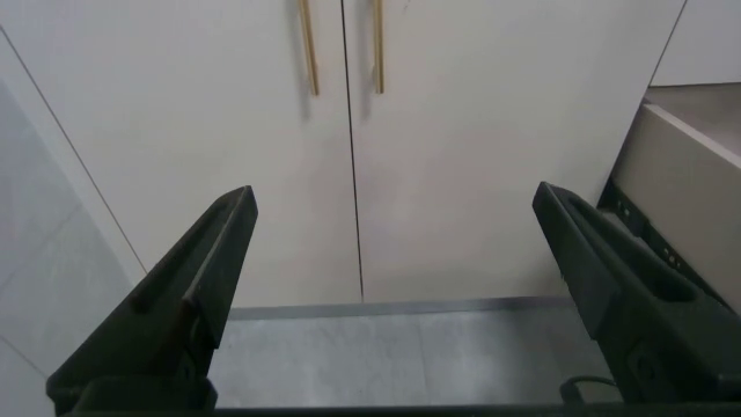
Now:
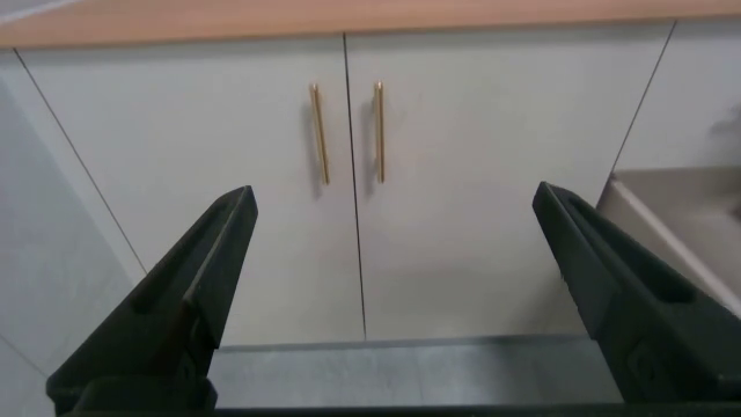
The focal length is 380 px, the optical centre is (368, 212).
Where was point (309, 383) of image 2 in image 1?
[301, 353]
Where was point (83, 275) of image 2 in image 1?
[37, 211]
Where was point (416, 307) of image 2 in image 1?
[419, 262]
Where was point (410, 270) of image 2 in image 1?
[412, 215]
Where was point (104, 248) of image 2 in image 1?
[65, 185]
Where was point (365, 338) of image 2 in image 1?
[362, 300]
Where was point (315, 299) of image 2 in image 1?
[306, 252]
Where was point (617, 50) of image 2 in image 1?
out of view
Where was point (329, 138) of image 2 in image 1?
[319, 40]
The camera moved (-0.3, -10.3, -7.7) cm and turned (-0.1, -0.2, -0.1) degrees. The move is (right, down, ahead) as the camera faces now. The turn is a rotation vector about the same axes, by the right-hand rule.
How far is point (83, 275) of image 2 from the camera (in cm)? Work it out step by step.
Same point in image 1: (37, 211)
Lens distortion: small
Without the rotation = (37, 211) rotated by (0.1, 0.2, 0.1) degrees = (39, 210)
Shift in y = 210 - 275 = -65 px
Pixels from centre = 210 - 212 = -2 px
Depth = (focal length * move down - pixels from centre * move ahead) / shift = (380 * (-10.3) - (-2) * (-7.7)) / (-65) = (-3914 - 15.4) / (-65) = -3929.4 / (-65) = 60.5 cm
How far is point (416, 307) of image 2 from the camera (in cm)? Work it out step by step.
Same point in image 1: (419, 262)
Lens distortion: small
Without the rotation = (419, 262) rotated by (0.1, 0.2, 0.1) degrees = (420, 261)
Shift in y = 261 - 307 = -46 px
Pixels from centre = 261 - 212 = 49 px
Depth = (focal length * move down - pixels from centre * move ahead) / shift = (380 * (-10.3) - 49 * (-7.7)) / (-46) = (-3914 - (-377.3)) / (-46) = -3536.7 / (-46) = 76.9 cm
